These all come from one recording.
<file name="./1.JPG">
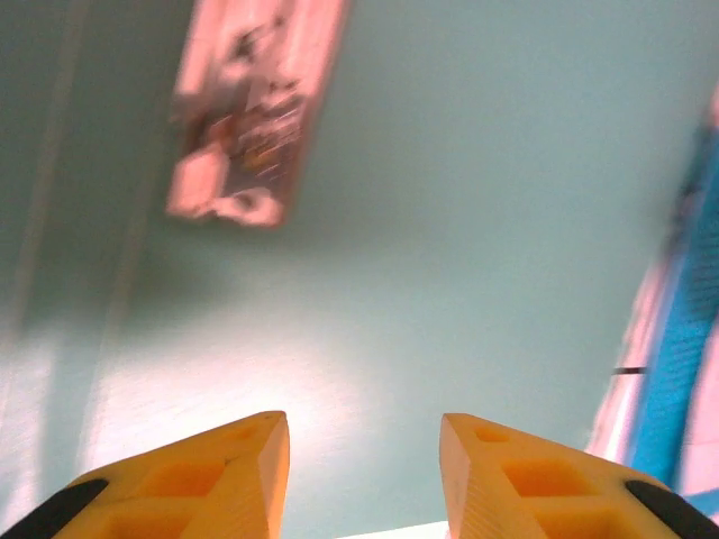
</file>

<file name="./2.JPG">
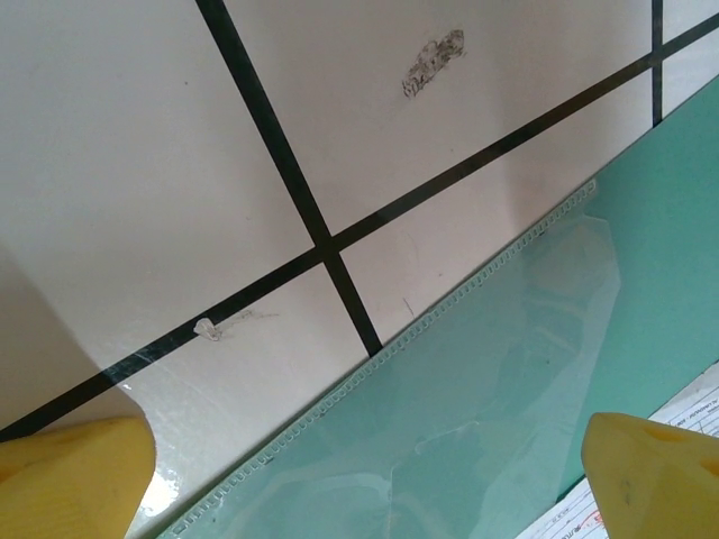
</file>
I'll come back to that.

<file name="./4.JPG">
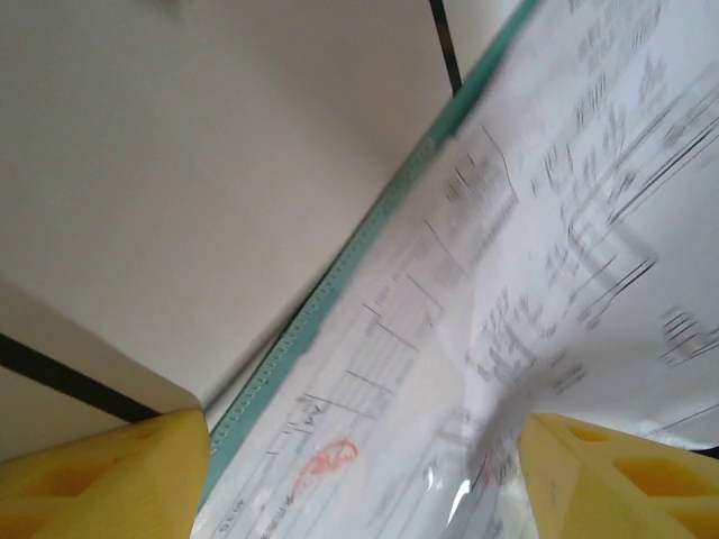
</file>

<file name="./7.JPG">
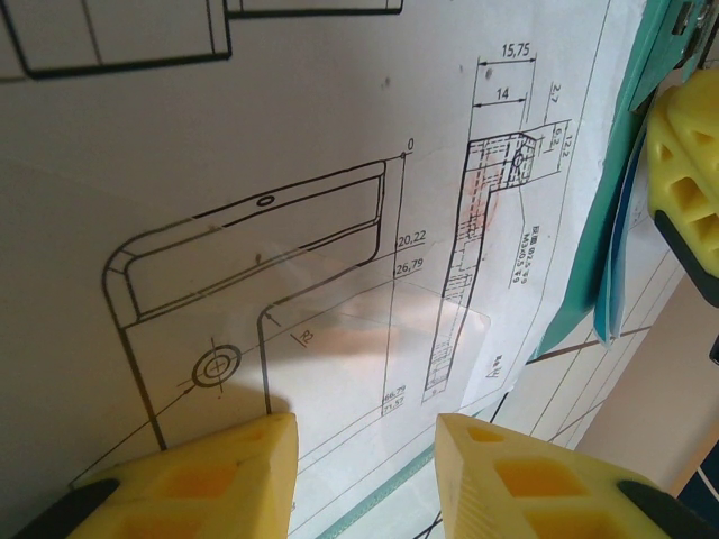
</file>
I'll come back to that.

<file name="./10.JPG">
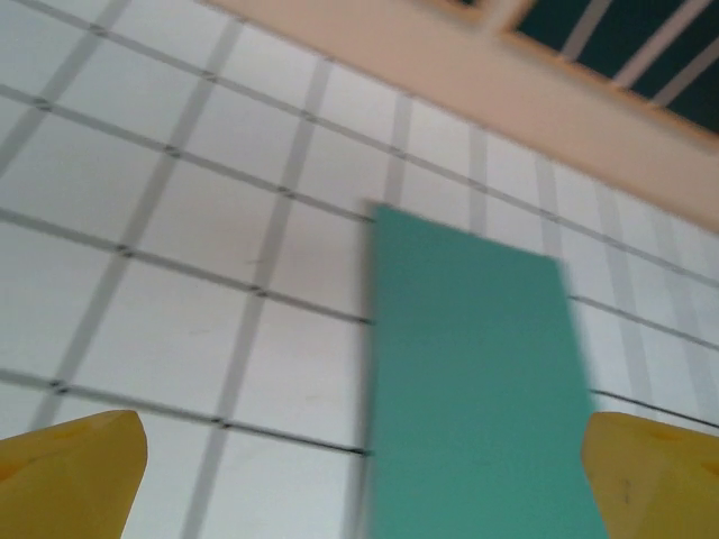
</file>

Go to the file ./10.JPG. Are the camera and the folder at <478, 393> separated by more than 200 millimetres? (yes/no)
yes
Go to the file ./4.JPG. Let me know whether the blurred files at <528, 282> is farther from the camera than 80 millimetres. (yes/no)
yes
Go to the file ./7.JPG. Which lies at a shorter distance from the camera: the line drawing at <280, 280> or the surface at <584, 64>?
the line drawing at <280, 280>
